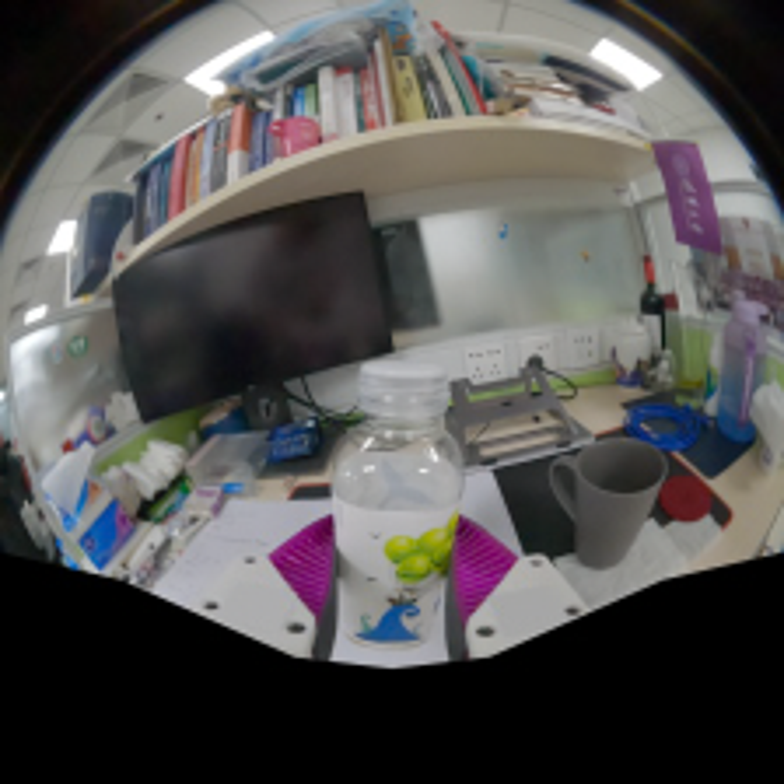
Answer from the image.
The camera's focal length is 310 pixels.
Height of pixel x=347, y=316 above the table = 22.6 cm.
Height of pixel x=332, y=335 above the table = 20.0 cm.
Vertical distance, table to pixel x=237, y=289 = 32.9 cm.
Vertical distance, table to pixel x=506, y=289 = 22.1 cm.
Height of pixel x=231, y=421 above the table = 7.8 cm.
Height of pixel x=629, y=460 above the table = 8.1 cm.
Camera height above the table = 24.3 cm.
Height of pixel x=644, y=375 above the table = 3.4 cm.
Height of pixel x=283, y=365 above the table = 16.9 cm.
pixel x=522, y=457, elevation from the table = 0.0 cm.
